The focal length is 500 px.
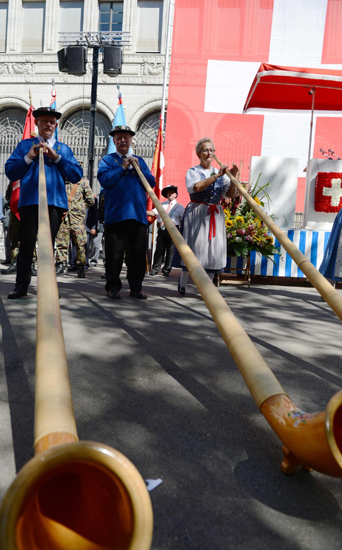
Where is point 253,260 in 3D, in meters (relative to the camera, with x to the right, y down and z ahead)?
(1.35, -0.24, 8.10)

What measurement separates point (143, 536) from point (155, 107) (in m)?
21.0

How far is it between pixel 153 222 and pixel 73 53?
5.12 meters

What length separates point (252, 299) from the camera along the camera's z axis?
6.20 m

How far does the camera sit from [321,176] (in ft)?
28.7

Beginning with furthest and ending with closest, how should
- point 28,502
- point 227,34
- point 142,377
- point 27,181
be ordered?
point 227,34, point 27,181, point 142,377, point 28,502

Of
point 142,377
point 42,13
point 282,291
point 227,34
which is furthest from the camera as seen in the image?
point 42,13

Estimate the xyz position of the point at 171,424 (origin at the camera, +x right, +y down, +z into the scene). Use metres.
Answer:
(0.00, 0.67, 2.25)

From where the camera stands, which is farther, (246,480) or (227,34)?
(227,34)

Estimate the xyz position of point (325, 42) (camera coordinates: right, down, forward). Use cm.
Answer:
(353, -533, 1144)

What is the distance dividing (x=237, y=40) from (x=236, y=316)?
8777 mm

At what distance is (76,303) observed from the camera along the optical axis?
516 centimetres

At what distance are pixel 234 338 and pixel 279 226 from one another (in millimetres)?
7127

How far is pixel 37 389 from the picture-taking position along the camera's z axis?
1357mm

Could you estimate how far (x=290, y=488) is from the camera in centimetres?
174

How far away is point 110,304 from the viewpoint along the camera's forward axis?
17.3 ft

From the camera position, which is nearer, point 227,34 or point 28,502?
point 28,502

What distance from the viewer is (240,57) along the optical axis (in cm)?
1145

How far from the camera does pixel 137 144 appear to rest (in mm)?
20062

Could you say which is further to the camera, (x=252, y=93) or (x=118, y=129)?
(x=252, y=93)

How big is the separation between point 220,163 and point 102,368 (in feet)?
9.83

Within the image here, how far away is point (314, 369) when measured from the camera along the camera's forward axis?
10.4 ft

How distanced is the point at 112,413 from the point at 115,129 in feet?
12.8
